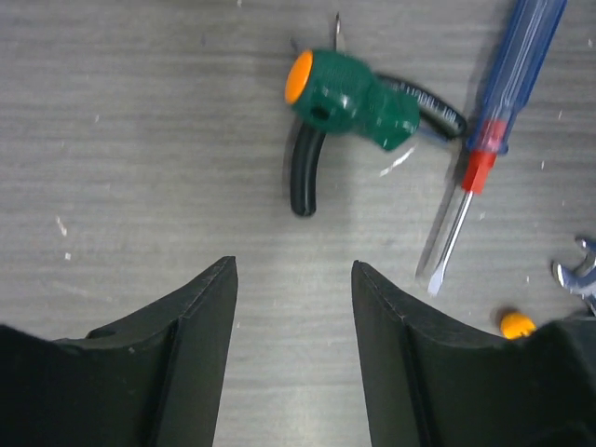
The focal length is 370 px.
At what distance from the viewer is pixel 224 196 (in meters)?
0.199

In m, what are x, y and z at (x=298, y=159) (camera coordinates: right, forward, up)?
(0.000, 0.185, 0.033)

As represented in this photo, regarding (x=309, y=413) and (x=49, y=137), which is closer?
(x=49, y=137)

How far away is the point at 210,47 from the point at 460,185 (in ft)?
0.494

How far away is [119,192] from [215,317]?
0.135 m

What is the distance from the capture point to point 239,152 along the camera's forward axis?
19.2cm

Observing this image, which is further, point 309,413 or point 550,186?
point 309,413

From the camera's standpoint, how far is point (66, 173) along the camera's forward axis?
191 mm

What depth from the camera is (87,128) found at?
18.5 cm

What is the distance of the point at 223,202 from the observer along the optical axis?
200 millimetres

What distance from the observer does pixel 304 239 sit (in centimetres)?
20.9

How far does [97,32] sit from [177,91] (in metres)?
0.044

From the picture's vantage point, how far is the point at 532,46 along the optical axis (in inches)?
6.70

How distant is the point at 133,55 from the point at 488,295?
0.790 ft

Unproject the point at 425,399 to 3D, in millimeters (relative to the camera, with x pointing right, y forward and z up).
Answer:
(21, 60, -29)

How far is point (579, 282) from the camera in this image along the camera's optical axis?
0.222m

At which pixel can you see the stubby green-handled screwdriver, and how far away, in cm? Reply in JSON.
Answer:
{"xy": [349, 93], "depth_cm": 14.8}

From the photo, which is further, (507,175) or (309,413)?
(309,413)
